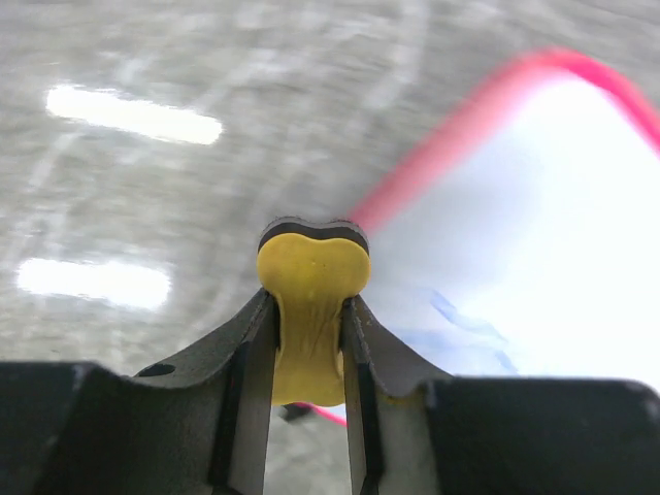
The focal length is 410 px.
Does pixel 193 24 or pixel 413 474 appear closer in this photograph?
pixel 413 474

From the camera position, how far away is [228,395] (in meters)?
0.07

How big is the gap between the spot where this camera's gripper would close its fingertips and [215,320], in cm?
18.5

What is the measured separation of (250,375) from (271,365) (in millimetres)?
36

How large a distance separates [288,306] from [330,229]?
0.03 m

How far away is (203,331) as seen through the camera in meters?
0.31

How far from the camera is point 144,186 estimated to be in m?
0.28

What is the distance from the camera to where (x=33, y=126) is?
0.26 metres

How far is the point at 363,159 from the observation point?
1.040 ft

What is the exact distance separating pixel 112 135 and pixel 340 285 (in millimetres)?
219

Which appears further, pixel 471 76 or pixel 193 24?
pixel 471 76

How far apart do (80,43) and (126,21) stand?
0.03 metres

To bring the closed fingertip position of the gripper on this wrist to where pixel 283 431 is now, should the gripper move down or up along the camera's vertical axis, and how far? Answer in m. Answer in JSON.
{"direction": "down", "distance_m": 0.139}

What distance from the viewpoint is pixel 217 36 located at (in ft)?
0.89

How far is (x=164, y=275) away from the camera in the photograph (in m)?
0.29

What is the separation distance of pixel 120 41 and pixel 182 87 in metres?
0.04

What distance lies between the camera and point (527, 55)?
336mm

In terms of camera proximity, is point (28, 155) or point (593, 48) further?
point (593, 48)

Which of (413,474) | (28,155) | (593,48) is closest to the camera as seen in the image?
(413,474)

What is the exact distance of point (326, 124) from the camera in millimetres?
303

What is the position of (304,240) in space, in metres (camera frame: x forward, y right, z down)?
(0.128, -0.007, -0.003)

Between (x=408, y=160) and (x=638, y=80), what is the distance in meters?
0.24

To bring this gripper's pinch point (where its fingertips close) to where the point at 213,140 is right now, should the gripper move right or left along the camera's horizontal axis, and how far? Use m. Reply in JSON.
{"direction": "left", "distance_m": 0.075}

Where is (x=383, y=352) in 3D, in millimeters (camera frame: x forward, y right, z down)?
(89, 12, 23)

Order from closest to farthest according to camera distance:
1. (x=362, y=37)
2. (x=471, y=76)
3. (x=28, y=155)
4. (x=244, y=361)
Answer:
(x=244, y=361) < (x=28, y=155) < (x=362, y=37) < (x=471, y=76)

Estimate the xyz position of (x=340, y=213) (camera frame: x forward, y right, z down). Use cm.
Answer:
(32.1, 1.0, -2.9)

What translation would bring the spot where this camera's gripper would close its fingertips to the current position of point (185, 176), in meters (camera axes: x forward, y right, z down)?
(0.136, -0.096, -0.070)
